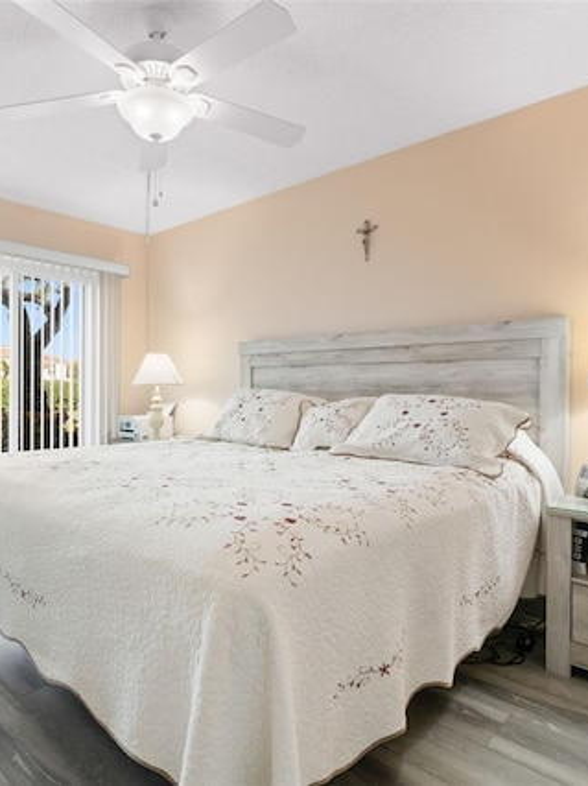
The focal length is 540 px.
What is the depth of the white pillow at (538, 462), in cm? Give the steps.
Opposite edges: (513, 437), (561, 498)
Real size ≈ 33.8 cm
Apparent size = √((561 - 513)² + (498 - 437)²) = 78 px
Depth = focal length × real size / apparent size = 540 × 33.8 / 78 = 234.0 cm
